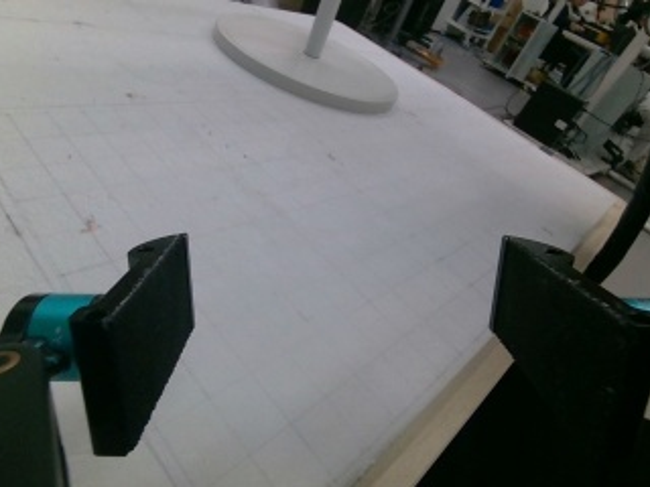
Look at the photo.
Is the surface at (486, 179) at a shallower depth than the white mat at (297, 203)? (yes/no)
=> No
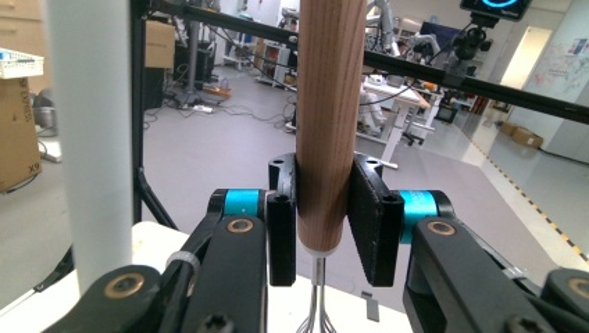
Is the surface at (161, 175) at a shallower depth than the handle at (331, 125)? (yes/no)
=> No
